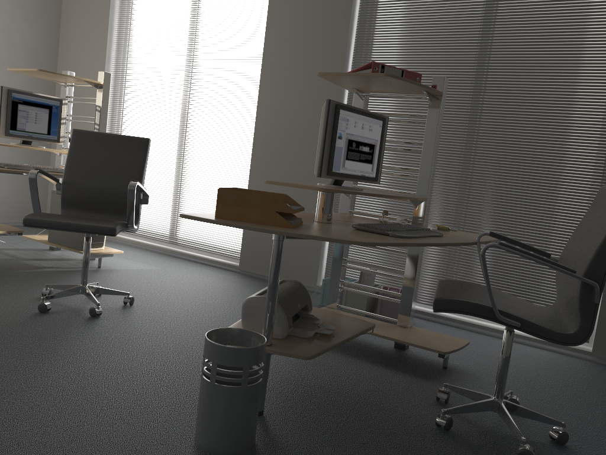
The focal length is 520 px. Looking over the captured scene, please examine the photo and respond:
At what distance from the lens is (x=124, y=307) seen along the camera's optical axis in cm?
322

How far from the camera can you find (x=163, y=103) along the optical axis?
5.23m

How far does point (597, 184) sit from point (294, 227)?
7.66 feet

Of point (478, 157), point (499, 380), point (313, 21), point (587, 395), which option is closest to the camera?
point (499, 380)

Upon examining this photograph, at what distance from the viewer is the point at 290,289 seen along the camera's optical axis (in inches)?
91.1

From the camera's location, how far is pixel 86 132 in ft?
10.9

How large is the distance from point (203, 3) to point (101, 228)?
2990 millimetres

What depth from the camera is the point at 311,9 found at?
4.26 metres

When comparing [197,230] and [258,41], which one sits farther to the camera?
[197,230]

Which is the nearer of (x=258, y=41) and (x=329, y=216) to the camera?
(x=329, y=216)

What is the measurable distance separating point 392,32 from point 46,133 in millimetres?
2824

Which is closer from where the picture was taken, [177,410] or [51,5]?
[177,410]

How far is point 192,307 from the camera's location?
3.40 metres

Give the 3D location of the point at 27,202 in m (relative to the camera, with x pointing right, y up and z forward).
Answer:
(-3.07, 0.28, 5.84)

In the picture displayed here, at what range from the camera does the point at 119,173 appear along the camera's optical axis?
329cm

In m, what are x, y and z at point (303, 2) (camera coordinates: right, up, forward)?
(0.01, 1.84, 4.29)

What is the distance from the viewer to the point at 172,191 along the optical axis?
5.32 m

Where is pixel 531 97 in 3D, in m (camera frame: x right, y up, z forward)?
(1.53, 0.87, 3.51)

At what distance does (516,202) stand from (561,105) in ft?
2.23

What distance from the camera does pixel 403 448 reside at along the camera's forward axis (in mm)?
1906

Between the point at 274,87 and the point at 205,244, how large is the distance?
62.7 inches

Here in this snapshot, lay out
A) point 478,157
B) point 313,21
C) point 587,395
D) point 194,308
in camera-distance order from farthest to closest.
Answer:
point 313,21, point 478,157, point 194,308, point 587,395

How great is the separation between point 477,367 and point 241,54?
3426mm
